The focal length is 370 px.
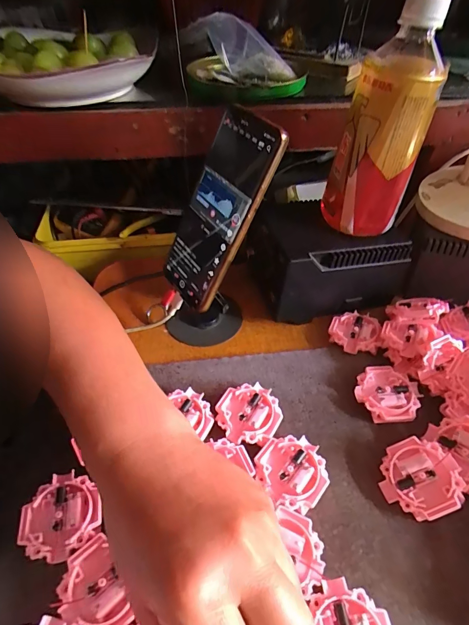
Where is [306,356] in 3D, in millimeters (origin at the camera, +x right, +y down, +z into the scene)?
(71, 44, 366)

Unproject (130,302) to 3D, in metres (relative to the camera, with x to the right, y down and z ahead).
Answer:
(-0.115, -0.011, 0.410)

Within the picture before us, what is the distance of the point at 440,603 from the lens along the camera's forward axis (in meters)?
0.231

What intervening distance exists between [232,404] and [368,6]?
1.640ft

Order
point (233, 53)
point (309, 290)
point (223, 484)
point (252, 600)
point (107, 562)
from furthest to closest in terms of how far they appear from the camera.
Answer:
point (233, 53) → point (309, 290) → point (107, 562) → point (223, 484) → point (252, 600)

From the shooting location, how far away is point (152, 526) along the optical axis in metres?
0.166

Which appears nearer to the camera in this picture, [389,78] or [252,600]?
[252,600]

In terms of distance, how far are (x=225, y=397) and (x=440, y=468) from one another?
0.169 meters

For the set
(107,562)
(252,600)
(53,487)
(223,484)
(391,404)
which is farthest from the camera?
(391,404)

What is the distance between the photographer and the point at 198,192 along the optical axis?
0.325 m

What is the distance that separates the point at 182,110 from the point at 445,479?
15.74 inches

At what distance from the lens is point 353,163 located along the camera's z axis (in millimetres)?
330

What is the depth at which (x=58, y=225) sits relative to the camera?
0.534m

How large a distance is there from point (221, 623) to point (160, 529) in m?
0.041

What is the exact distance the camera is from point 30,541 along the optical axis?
241 millimetres

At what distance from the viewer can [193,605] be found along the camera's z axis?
0.140 m

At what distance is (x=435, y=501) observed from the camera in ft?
0.848

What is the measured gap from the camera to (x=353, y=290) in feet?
1.273

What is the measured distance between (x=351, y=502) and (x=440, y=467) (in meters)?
0.069

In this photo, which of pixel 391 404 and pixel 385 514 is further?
pixel 391 404

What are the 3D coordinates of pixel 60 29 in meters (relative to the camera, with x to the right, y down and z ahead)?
(-0.198, -0.322, 0.420)

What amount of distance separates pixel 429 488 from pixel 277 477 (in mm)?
108
